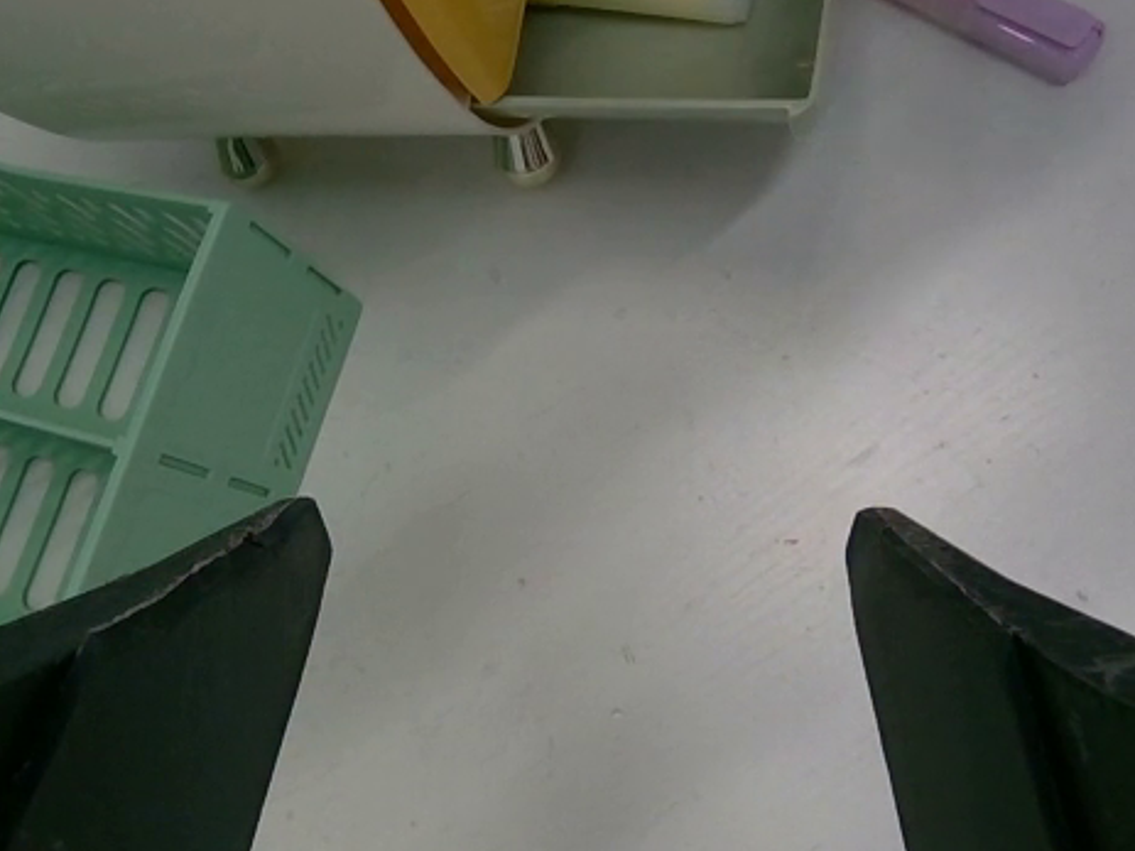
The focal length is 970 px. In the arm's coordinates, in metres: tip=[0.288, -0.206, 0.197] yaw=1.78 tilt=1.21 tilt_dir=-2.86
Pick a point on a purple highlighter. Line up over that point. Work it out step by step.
Purple highlighter: pixel (1003, 15)
Where the gripper would land: (716, 638)
Error right in the picture ≈ 0.111 m
Error up in the picture ≈ 0.210 m
Picture right, in the arm's axes = (cos(yaw), sin(yaw)) = (cos(1.78), sin(1.78)) = (-0.208, 0.978)
Picture up, in the arm's axes = (-sin(yaw), cos(yaw)) = (-0.978, -0.208)
Move = error right × picture right + error up × picture up = 0.111 × (-0.208, 0.978) + 0.210 × (-0.978, -0.208) = (-0.228, 0.065) m
Goal = tip + move = (0.288, -0.206) + (-0.228, 0.065) = (0.060, -0.141) m
Distance to move = √((-0.228)² + 0.065²) = 0.237 m
Lined up before the move (within 0.02 m)? 0.237 ≥ 0.02, so no
